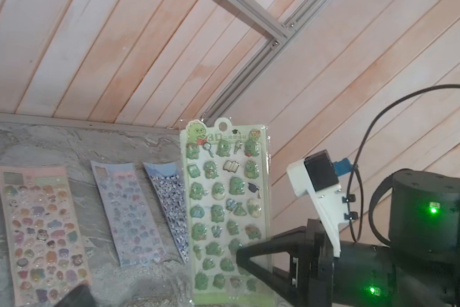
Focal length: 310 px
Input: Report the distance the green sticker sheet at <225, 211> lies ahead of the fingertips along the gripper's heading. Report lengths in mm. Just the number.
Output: 189
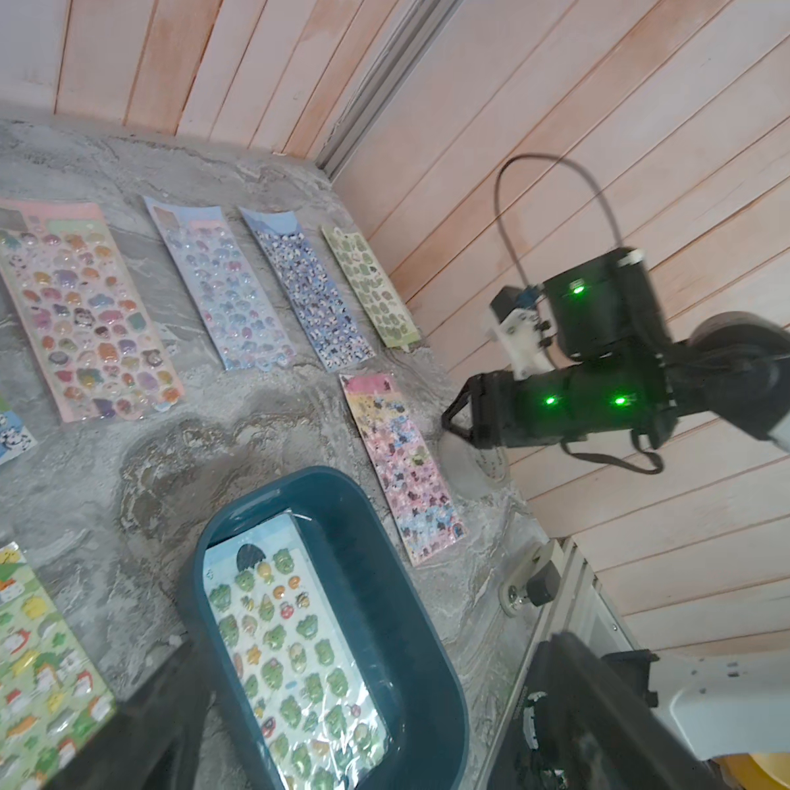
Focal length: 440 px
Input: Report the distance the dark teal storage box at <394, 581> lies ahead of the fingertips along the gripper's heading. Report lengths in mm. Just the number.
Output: 209
